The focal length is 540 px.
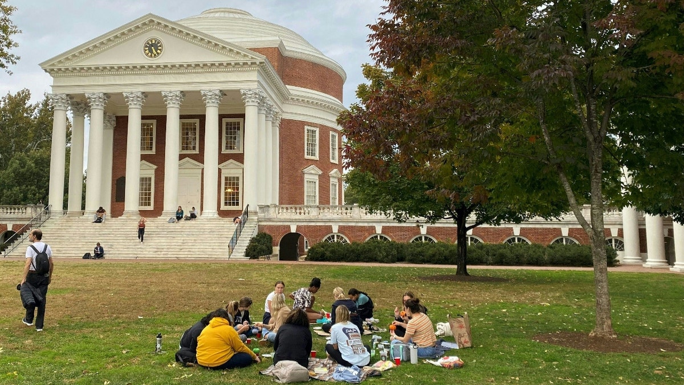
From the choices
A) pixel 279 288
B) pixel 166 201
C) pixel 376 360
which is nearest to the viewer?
pixel 376 360

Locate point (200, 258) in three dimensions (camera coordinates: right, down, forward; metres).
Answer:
(-7.47, 3.50, 28.48)

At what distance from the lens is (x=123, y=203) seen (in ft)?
137

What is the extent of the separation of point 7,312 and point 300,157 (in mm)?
35595

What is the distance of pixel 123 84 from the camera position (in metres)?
36.8

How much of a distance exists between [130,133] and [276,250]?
41.6 feet

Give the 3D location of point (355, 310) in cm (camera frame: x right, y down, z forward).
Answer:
(25, 221, 1006)

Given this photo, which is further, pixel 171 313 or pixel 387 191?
pixel 387 191

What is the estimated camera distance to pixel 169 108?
3628 centimetres

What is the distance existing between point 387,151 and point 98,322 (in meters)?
6.87

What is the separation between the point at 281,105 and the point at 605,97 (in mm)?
36399

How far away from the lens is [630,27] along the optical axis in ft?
27.5

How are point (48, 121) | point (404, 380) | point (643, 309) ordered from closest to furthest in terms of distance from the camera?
point (404, 380)
point (643, 309)
point (48, 121)

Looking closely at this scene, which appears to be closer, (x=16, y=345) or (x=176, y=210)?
(x=16, y=345)

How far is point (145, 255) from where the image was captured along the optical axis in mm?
29266

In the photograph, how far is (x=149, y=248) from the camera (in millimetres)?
30031

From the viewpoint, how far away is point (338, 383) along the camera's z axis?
725cm

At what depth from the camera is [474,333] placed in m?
10.4

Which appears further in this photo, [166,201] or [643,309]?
[166,201]

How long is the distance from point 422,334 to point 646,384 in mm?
3145

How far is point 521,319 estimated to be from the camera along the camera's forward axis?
12.1m

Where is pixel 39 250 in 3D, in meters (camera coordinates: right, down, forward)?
(-5.62, 1.08, 9.98)

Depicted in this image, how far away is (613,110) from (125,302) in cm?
1224
